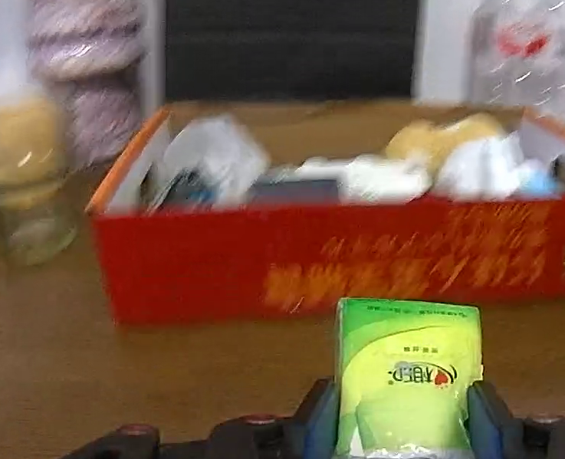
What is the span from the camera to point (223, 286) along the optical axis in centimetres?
29.6

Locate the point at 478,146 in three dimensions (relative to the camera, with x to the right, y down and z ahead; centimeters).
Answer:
(14.6, -6.4, 41.3)

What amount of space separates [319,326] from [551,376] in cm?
12.5

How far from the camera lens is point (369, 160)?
0.46 metres

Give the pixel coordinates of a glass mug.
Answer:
(20, 183)

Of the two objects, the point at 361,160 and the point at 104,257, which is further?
the point at 361,160

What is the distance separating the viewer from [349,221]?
0.28 m

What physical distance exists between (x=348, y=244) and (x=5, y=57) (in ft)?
1.91

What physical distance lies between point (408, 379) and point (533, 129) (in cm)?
40.5

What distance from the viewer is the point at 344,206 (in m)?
0.28

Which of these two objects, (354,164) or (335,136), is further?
(335,136)

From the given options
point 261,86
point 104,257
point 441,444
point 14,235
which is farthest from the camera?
point 261,86

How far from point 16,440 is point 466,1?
62.5cm

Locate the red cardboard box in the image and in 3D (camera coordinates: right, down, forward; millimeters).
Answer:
[380,252], at (50, 12, 291)

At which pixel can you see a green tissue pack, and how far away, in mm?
(408, 378), 133 mm

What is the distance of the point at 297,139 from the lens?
49.5cm

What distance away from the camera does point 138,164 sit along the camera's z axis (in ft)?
1.24

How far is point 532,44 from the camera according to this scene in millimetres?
584

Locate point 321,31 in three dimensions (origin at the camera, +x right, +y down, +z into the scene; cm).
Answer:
(3.2, -19.0, 53.0)

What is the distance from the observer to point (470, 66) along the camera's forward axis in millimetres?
645
